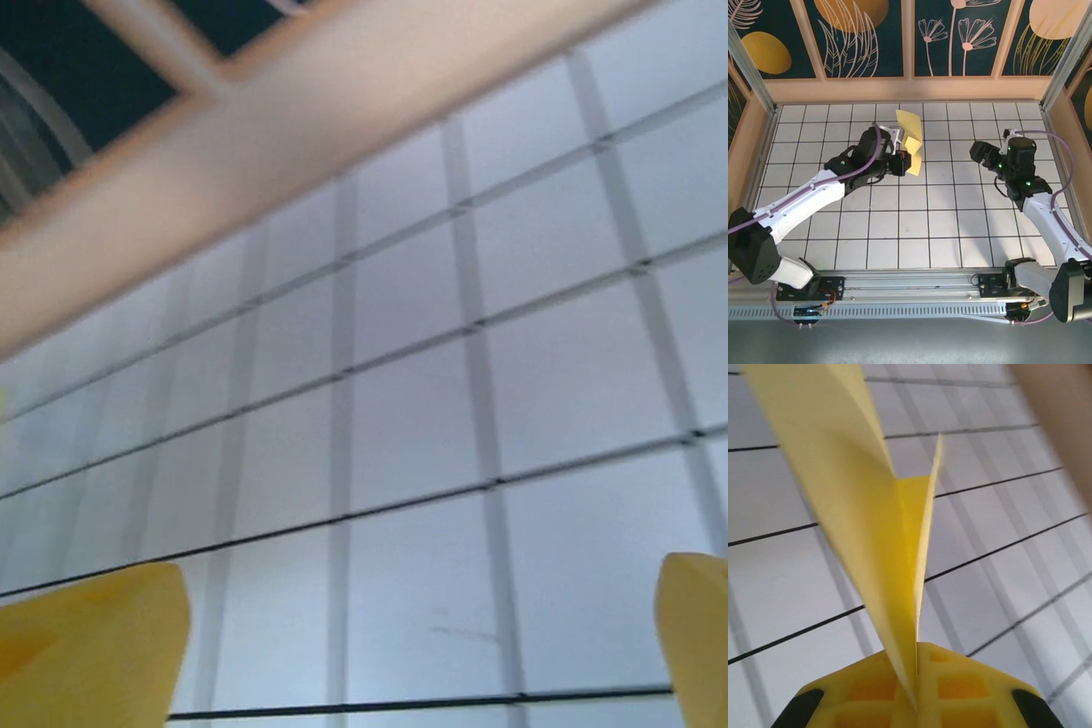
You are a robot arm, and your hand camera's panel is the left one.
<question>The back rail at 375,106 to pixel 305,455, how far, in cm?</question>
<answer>29.0 cm</answer>
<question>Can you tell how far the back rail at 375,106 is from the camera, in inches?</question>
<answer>19.3 in</answer>
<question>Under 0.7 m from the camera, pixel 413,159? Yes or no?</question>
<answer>yes</answer>
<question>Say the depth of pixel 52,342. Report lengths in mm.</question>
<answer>715 mm</answer>
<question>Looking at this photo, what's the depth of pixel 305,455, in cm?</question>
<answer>39.9 cm</answer>
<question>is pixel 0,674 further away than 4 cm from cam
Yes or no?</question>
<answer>yes</answer>
